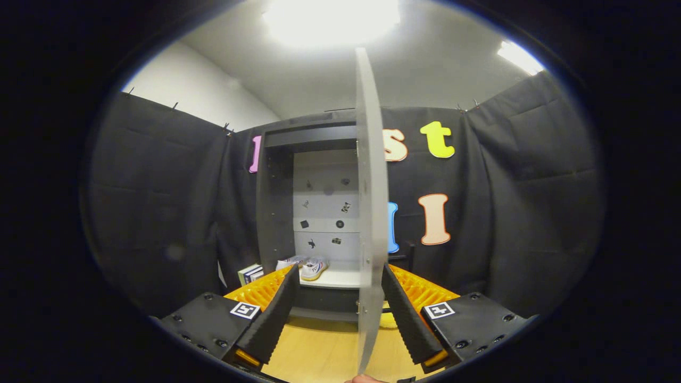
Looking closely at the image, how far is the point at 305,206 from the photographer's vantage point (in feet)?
2.675

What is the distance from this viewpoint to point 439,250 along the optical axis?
0.720 meters

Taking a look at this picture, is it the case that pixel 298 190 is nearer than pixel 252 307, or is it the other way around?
pixel 252 307

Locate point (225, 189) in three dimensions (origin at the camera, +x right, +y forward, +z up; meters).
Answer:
(-0.790, 0.961, 0.067)

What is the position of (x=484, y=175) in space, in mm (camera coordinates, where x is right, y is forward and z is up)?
(687, 652, 132)

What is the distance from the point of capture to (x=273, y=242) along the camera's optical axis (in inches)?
23.93

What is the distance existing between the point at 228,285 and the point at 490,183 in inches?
65.24

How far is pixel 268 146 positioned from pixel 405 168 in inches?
23.94

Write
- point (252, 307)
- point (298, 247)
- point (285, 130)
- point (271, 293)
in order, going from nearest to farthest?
point (252, 307), point (271, 293), point (285, 130), point (298, 247)

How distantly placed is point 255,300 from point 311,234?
733 millimetres

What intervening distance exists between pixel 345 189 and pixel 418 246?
0.468m

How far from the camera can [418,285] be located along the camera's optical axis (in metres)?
0.101

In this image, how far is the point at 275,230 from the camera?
2.073 feet

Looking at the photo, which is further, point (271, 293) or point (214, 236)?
point (214, 236)

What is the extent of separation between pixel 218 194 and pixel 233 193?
0.511 ft

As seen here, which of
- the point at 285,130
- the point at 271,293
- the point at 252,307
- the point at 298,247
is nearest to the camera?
the point at 252,307

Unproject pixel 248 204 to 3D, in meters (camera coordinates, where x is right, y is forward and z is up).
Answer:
(-0.574, 0.920, -0.037)

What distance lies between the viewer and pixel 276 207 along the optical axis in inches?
26.05

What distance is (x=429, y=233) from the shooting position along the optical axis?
738 millimetres

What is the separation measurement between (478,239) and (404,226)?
0.396 m

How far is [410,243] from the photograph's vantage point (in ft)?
2.458

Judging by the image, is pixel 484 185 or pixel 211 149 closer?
pixel 484 185

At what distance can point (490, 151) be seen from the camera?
64.1 cm
